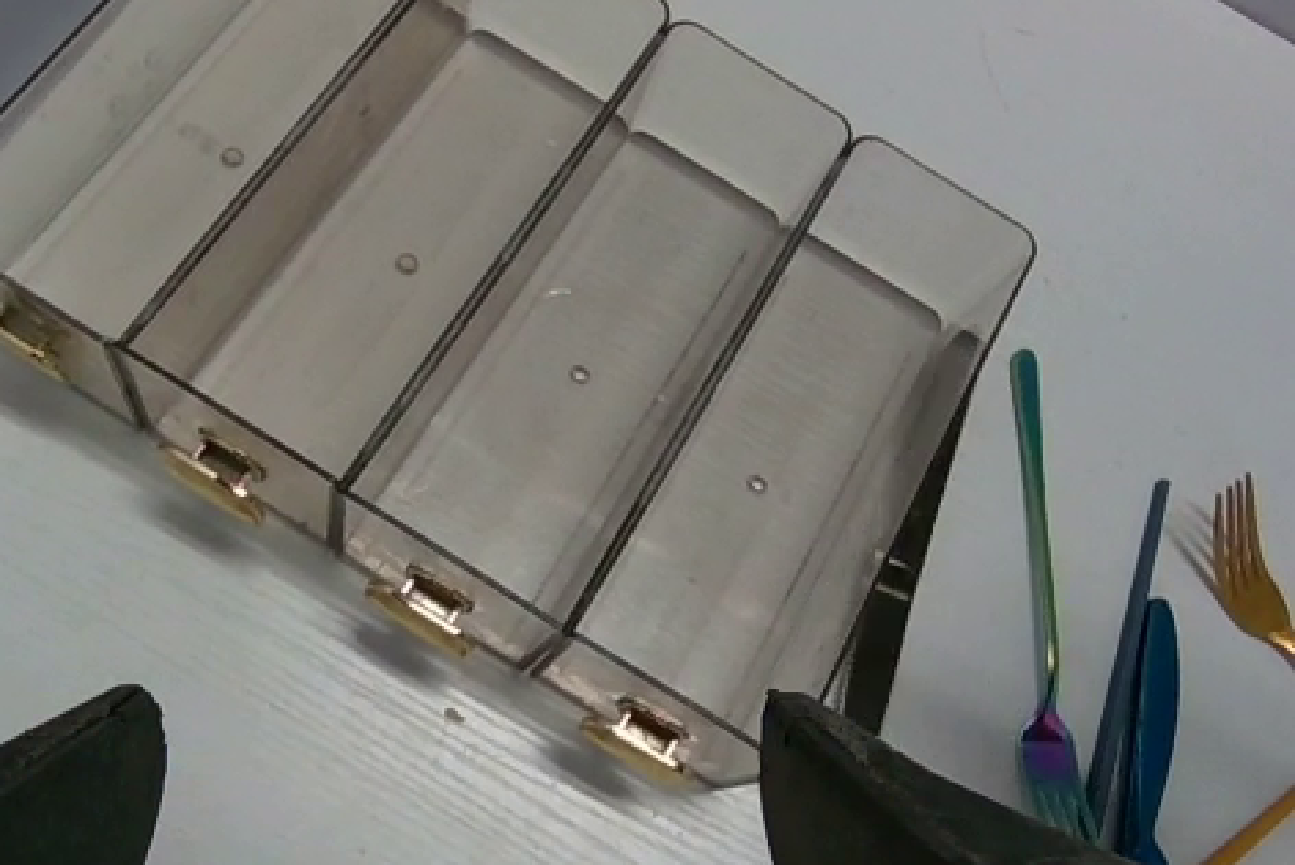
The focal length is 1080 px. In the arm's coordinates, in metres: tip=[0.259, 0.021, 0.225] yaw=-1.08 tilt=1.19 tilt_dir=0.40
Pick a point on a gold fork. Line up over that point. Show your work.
Gold fork: pixel (1249, 597)
Spot straight below the gripper: (352, 835)
Gap right in the image ~ 0.355 m
Gap up in the image ~ 0.096 m
Image right, in the arm's axes = (cos(yaw), sin(yaw)) = (cos(-1.08), sin(-1.08)) = (0.471, -0.882)
Image up, in the arm's axes = (-sin(yaw), cos(yaw)) = (0.882, 0.471)
Move = gap right * image right + gap up * image up = 0.355 * (0.471, -0.882) + 0.096 * (0.882, 0.471) = (0.252, -0.268) m
Goal = tip + move = (0.259, 0.021) + (0.252, -0.268) = (0.511, -0.247) m
Distance to move = sqrt(0.252**2 + (-0.268)**2) = 0.368 m
Lined up to begin with (within 0.02 m)? 0.368 >= 0.02, so no
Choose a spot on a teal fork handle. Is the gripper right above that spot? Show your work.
Teal fork handle: pixel (1024, 369)
Spot straight below the gripper: (352, 835)
Gap right in the image ~ 0.269 m
Gap up in the image ~ 0.191 m
Image right, in the arm's axes = (cos(yaw), sin(yaw)) = (cos(-1.08), sin(-1.08)) = (0.471, -0.882)
Image up, in the arm's axes = (-sin(yaw), cos(yaw)) = (0.882, 0.471)
Move = gap right * image right + gap up * image up = 0.269 * (0.471, -0.882) + 0.191 * (0.882, 0.471) = (0.295, -0.147) m
Goal = tip + move = (0.259, 0.021) + (0.295, -0.147) = (0.554, -0.126) m
Distance to move = sqrt(0.295**2 + (-0.147)**2) = 0.330 m
Lined up (within 0.02 m)? 0.330 >= 0.02, so no
